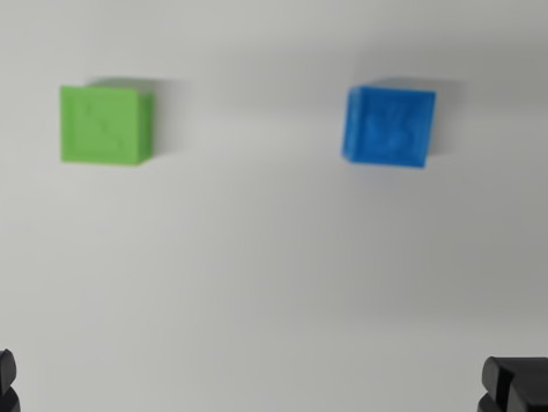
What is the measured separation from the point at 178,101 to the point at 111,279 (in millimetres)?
158

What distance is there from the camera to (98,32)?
1.493ft

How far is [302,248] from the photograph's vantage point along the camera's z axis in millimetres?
485

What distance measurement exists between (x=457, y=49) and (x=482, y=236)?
152 mm

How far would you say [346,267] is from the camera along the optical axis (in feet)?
1.604

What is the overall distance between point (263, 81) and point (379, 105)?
0.098 metres

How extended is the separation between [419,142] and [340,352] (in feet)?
0.631

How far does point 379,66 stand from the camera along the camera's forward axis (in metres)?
0.463

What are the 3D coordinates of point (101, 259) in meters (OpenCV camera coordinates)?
(-0.144, 0.045, 0.484)

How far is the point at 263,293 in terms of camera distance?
491mm

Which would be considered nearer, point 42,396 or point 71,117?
point 71,117

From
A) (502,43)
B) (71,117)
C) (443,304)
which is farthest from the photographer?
(443,304)

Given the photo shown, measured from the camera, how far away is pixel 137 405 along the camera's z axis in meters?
0.505

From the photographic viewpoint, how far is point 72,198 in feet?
1.559

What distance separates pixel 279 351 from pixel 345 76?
0.234 meters

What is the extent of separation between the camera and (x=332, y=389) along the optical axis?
1.660ft

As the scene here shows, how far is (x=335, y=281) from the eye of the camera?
491 millimetres

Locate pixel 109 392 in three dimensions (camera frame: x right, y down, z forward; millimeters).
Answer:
(-142, 161, 503)

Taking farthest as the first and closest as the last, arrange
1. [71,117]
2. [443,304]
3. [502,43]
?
1. [443,304]
2. [502,43]
3. [71,117]

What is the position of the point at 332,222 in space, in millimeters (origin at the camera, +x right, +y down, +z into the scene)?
(48, 14, 483)

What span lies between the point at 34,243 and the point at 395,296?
0.304 metres

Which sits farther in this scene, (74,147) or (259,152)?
(259,152)

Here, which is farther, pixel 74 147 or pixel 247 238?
pixel 247 238
